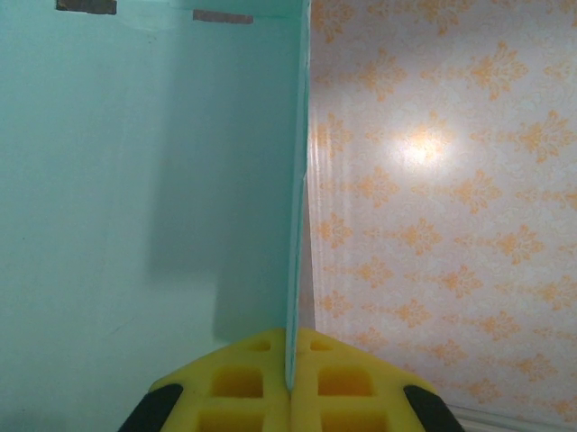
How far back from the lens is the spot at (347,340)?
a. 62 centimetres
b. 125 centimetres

a. 62 centimetres

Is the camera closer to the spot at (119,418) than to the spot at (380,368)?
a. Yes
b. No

b. No

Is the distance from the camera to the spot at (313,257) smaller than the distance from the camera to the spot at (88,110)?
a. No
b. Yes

a. No

